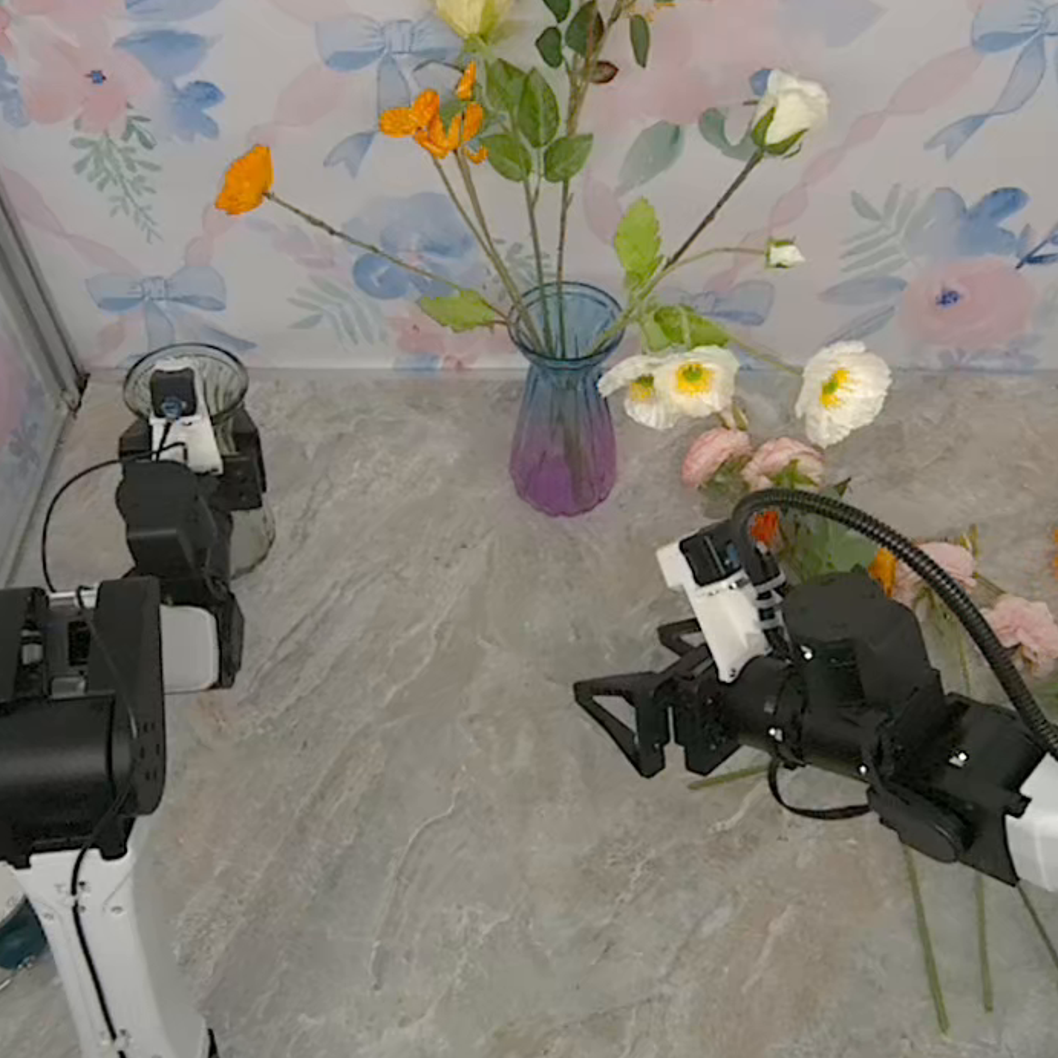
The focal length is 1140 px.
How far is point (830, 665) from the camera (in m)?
0.609
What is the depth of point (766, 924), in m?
0.876
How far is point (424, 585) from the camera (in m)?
1.068
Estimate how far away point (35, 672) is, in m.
0.613
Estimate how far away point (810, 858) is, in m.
0.906
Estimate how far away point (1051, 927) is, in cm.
87.3
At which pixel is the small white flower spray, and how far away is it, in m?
(689, 365), 0.686 m
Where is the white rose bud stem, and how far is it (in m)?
(789, 109), 0.831 m
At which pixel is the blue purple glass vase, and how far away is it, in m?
(565, 449), 1.088 m
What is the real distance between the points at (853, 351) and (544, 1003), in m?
0.523
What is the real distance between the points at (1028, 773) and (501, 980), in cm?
44.6
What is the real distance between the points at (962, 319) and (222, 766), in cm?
87.2
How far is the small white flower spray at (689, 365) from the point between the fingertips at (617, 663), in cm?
22.1
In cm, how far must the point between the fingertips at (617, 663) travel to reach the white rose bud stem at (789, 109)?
41.9
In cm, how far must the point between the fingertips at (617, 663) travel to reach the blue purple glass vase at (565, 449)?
34.3
